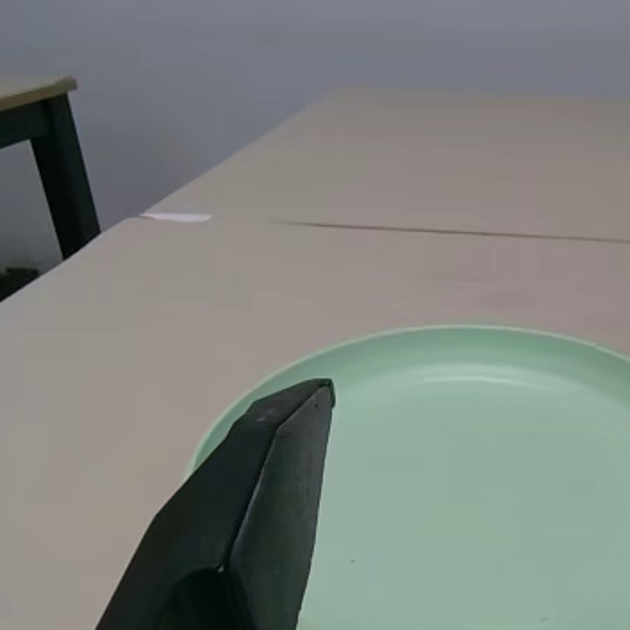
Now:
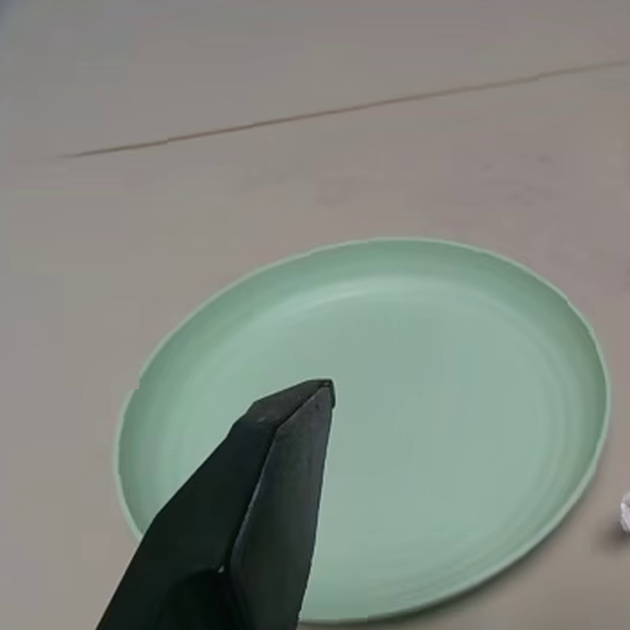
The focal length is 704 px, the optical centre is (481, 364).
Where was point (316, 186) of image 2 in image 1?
[489, 288]
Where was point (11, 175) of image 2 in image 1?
[229, 226]
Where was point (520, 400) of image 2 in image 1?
out of view
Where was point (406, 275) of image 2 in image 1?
[553, 375]
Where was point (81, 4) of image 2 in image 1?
[341, 128]
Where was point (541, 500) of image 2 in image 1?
out of view
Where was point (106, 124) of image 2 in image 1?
[323, 206]
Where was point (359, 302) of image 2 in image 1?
[497, 389]
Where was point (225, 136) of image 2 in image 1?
[421, 234]
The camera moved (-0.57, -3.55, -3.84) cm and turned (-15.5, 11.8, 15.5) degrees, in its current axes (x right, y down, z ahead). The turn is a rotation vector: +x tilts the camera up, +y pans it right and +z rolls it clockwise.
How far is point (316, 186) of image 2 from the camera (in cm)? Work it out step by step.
Match in image 1: (489, 288)
Lens distortion: small
Corrected for the turn = (489, 288) rotated by (15.5, -11.8, -15.5) degrees = (288, 103)
Parallax in y = 103 − 186 = -83 px
Pixels from centre = 103 − 364 = -261 px
Depth = (focal length × move down − pixels from centre × move ahead) / parallax = (704 × (-3.55) − (-261) × (-3.84)) / (-83) = (-2499.2 − 1002.24) / (-83) = -3501.44 / (-83) = 42.2 cm
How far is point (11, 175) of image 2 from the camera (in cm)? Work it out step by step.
Match in image 1: (229, 226)
Lens distortion: small
Corrected for the turn = (229, 226) rotated by (15.5, -11.8, -15.5) degrees = (-46, 98)
Parallax in y = 98 − 175 = -77 px
Pixels from centre = 98 − 364 = -266 px
Depth = (focal length × move down − pixels from centre × move ahead) / parallax = (704 × (-3.55) − (-266) × (-3.84)) / (-77) = (-2499.2 − 1021.44) / (-77) = -3520.64 / (-77) = 45.7 cm
